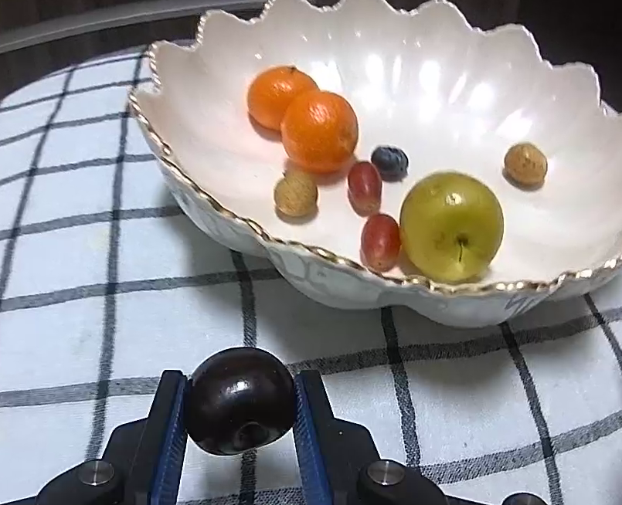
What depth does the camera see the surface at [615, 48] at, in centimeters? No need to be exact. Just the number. 57
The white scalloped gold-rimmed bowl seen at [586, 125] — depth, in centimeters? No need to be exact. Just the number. 26
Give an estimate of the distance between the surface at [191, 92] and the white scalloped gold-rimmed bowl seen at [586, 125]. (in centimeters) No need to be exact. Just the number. 24
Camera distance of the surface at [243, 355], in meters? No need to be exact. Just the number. 0.11
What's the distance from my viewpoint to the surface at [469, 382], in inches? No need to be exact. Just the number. 7
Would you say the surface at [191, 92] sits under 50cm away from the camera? yes
